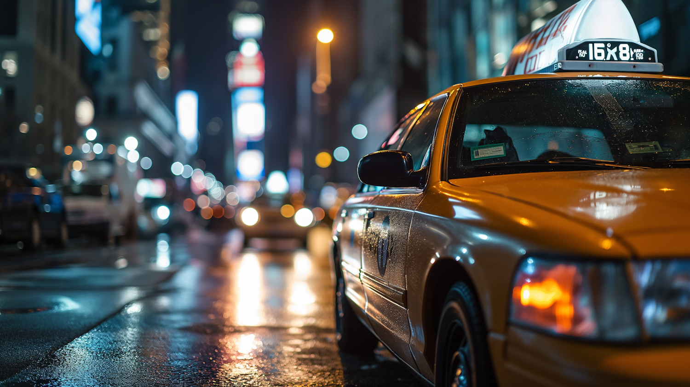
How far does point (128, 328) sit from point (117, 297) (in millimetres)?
2074

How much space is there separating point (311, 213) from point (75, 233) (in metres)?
6.14

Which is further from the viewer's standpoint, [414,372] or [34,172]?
[34,172]

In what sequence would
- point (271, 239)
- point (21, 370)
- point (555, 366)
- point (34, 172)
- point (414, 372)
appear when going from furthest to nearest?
point (271, 239), point (34, 172), point (21, 370), point (414, 372), point (555, 366)

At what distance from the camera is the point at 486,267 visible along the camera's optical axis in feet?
7.58

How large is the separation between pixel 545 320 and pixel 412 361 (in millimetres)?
1407

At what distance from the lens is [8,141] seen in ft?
42.5

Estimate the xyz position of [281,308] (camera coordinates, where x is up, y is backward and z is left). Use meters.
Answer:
(-1.28, -7.52, 0.71)

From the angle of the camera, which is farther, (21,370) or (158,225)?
(158,225)

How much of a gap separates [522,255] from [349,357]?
10.4ft

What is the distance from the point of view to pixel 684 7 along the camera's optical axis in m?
8.33

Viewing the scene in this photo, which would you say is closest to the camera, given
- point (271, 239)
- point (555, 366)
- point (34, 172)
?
point (555, 366)

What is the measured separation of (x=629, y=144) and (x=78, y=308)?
5.51 meters

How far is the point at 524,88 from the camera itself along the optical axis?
3.71m

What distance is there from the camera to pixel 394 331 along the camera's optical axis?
3.54 m

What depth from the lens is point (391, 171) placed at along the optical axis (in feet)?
11.4

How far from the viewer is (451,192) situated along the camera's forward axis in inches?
118

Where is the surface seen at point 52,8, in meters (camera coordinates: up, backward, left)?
(3.59, -13.11, 5.68)

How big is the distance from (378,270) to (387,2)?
4801 cm

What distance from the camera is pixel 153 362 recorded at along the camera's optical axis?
463cm

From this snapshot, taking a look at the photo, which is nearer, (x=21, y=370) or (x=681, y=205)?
(x=681, y=205)

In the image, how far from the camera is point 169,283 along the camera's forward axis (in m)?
9.59

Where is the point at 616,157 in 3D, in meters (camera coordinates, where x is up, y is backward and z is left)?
(0.18, -3.25, -1.31)
